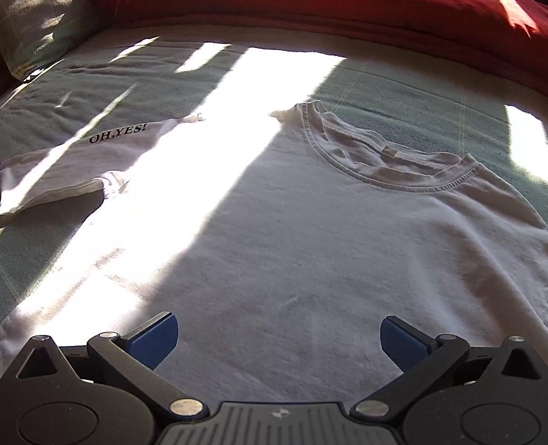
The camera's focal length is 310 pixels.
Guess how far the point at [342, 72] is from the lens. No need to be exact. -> 43 centimeters
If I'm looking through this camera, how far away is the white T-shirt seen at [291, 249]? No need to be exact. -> 24 centimeters
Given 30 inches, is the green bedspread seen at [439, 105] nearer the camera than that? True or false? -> True
